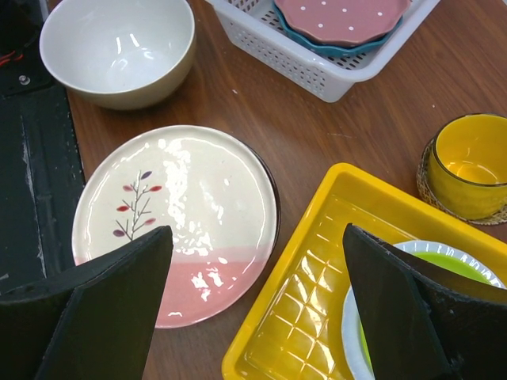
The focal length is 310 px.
[request] Between the white plate at 188,178 and the yellow tray at 287,340, which sits closer to the robot's fingertips?
[A] the white plate
[B] the yellow tray
[reply] [A]
[request] Which horizontal direction in the frame leads the cream-pink plate at 341,23 to the white plate at 188,178?
[A] right
[B] left
[reply] [B]
[request] In this photo, which way must the white plate at 188,178 travel vertically to reach the cream-pink plate at 341,23: up or down?
[A] down
[B] up
[reply] [B]
[request] fingertips short of the cream-pink plate at 341,23 after moving the gripper 20 cm forward?
[A] No
[B] Yes
[reply] [B]
